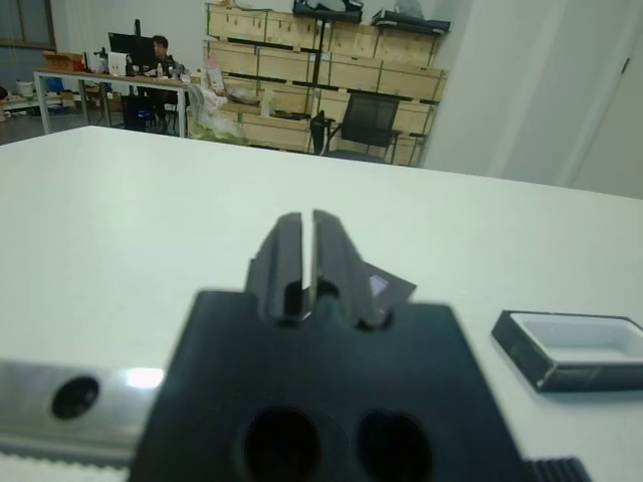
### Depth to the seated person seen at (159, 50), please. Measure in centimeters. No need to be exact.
323 cm

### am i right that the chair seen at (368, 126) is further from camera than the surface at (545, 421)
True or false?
true

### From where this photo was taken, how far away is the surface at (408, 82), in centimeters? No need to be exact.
220 cm

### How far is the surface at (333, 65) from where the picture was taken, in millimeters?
2243 mm

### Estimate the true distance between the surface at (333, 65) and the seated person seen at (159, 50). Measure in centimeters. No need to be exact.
219 cm

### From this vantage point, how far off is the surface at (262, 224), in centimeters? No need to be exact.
33 cm

